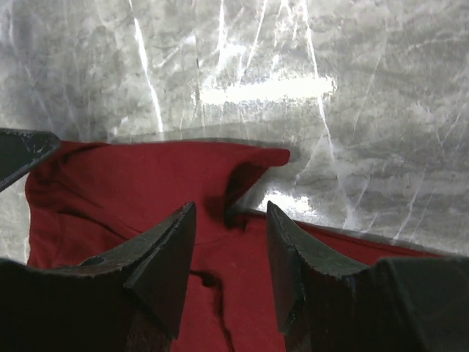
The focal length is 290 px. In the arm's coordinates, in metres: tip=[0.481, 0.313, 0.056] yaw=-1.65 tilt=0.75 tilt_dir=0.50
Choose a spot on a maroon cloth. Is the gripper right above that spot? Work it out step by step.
Maroon cloth: at (98, 194)
Spot straight below the gripper: (258, 190)
Error right in the picture ≈ -0.130 m
Error up in the picture ≈ -0.019 m
Picture right, in the arm's axes = (cos(yaw), sin(yaw)) = (cos(-1.65), sin(-1.65)) = (-0.079, -0.997)
Picture up, in the arm's axes = (-sin(yaw), cos(yaw)) = (0.997, -0.079)
Move = error right * picture right + error up * picture up = -0.130 * (-0.079, -0.997) + (-0.019) * (0.997, -0.079) = (-0.009, 0.131) m
Target = tip + move = (0.481, 0.313) + (-0.009, 0.131) = (0.472, 0.444) m
Length of the move = sqrt((-0.009)^2 + 0.131^2) = 0.131 m
Lined up (within 0.02 m)? 0.131 >= 0.02, so no
